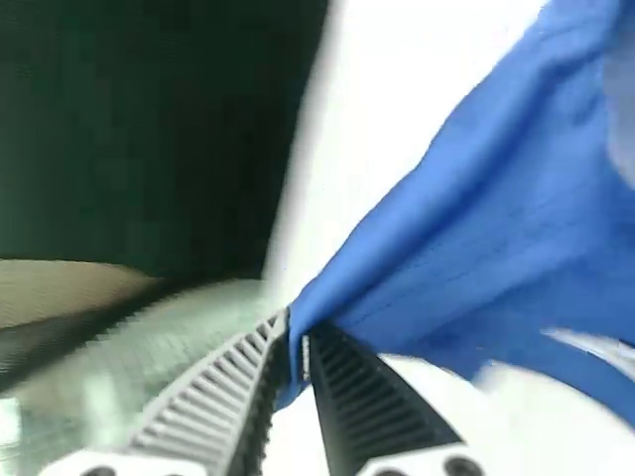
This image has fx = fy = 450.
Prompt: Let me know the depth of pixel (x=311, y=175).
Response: Maybe 337 millimetres.

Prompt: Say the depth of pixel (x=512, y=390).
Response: It's about 218 millimetres away.

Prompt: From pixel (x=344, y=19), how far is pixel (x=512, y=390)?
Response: 247 millimetres

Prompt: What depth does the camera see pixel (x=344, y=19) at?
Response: The camera is 300 millimetres from pixel (x=344, y=19).

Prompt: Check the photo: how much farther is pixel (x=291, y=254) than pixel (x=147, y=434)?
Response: Looks like 275 millimetres.

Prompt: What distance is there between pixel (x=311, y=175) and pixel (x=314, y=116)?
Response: About 43 millimetres apart.

